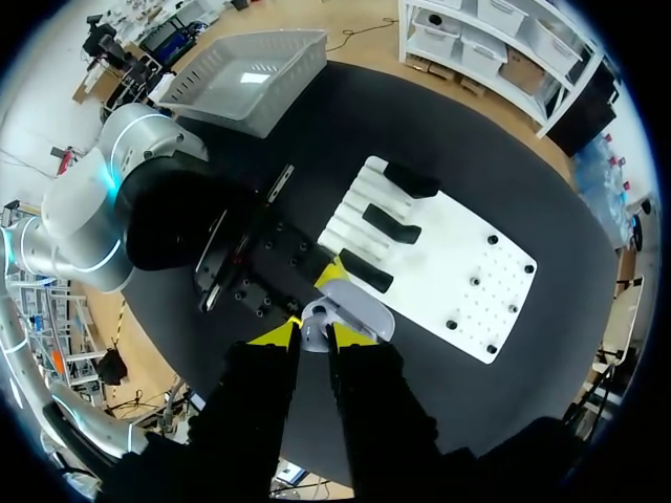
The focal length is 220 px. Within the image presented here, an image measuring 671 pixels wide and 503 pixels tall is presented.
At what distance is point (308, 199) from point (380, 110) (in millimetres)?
183

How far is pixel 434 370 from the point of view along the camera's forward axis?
22.5 cm

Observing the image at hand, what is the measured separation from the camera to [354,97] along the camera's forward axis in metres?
0.303

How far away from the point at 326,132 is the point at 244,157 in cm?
13.8

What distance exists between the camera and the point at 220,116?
270 millimetres

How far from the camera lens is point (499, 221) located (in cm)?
23.1

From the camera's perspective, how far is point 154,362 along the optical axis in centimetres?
117.6

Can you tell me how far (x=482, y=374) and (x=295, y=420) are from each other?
280 mm

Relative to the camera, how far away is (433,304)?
9.26 inches

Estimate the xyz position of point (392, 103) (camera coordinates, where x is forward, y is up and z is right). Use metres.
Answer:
(0.288, 0.225, 0.112)

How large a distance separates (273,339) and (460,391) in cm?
29.2

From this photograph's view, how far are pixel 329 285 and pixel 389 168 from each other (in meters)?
0.184

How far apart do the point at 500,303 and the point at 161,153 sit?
0.405 meters

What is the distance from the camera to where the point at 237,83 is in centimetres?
37.1

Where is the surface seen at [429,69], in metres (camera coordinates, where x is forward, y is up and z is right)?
(1.038, 1.212, 0.742)

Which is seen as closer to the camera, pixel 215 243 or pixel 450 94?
pixel 215 243

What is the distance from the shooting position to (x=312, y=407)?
0.252 metres

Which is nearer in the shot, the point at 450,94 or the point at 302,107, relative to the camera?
the point at 302,107

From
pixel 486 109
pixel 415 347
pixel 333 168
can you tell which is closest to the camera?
pixel 415 347

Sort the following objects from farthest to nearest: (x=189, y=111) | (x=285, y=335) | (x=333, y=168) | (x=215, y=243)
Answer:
1. (x=189, y=111)
2. (x=333, y=168)
3. (x=215, y=243)
4. (x=285, y=335)

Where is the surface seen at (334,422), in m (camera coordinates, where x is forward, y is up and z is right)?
(0.241, -0.256, 0.018)

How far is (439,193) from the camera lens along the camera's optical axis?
0.250 meters
